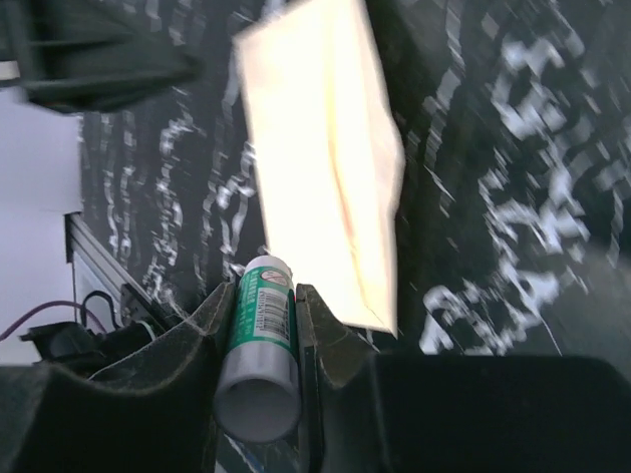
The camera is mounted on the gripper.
The spot at pixel x=608, y=281 — depth? (Unit: mm) Roughly is fine.
202 mm
Estimate the distance from the camera to the spot at pixel x=218, y=191. (Unit: mm) Roughly is fine.
394 mm
Compute the depth of the spot at pixel x=577, y=169 in camera coordinates. (Unit: mm) Roughly is fine.
203 mm
Which is more close to camera, the spot at pixel x=504, y=276 or the spot at pixel x=182, y=106?
the spot at pixel x=504, y=276
Quick one: depth of the spot at pixel x=3, y=165? (Unit: mm) Roughly is fine.
595 mm
The spot at pixel x=327, y=219 is how far from the camera? (Unit: mm) Roughly is fine.
307 mm
